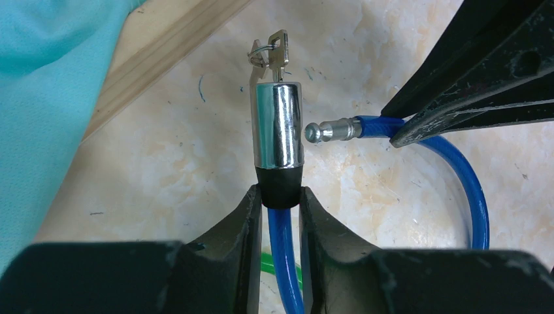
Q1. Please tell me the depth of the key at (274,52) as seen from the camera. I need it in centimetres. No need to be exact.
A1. 13

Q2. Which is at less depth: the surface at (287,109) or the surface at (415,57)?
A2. surface at (287,109)

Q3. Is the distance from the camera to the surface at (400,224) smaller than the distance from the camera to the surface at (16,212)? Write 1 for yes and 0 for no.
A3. 0

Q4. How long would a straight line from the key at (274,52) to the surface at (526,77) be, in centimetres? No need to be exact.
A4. 10

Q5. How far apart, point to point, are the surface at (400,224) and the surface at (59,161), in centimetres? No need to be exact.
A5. 23

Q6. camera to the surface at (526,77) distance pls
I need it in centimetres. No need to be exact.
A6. 9

